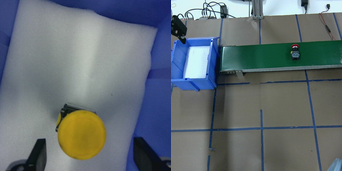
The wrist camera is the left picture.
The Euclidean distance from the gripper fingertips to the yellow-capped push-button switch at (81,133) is 3.1 cm.
